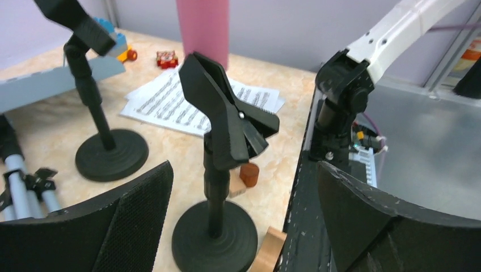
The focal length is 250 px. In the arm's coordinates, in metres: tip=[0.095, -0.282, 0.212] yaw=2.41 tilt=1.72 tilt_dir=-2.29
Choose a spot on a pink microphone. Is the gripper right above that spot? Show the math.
Pink microphone: at (202, 13)
Where the gripper would land: (244, 167)
Error right in the image ~ -0.028 m
Error up in the image ~ 0.051 m
Image right, in the arm's axes = (cos(yaw), sin(yaw)) = (cos(2.41), sin(2.41)) = (-0.744, 0.668)
Image up, in the arm's axes = (-sin(yaw), cos(yaw)) = (-0.668, -0.744)
Move = error right * image right + error up * image up = -0.028 * (-0.744, 0.668) + 0.051 * (-0.668, -0.744) = (-0.013, -0.057) m
Goal = tip + move = (0.095, -0.282) + (-0.013, -0.057) = (0.082, -0.339) m
Length of the move = sqrt((-0.013)**2 + (-0.057)**2) = 0.058 m
Lined up (within 0.02 m)? 0.058 >= 0.02, so no
